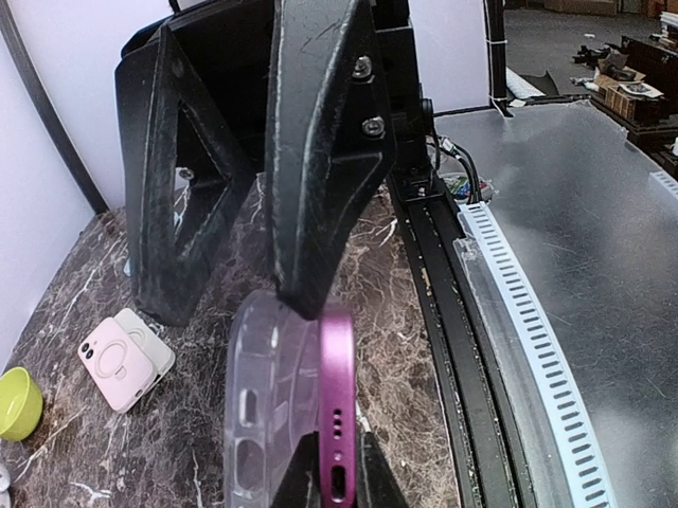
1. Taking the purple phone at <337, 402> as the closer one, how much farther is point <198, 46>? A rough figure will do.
3 cm
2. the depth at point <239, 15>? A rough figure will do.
9 cm
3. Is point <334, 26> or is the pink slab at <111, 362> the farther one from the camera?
the pink slab at <111, 362>
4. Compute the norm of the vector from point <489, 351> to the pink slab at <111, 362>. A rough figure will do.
43 cm
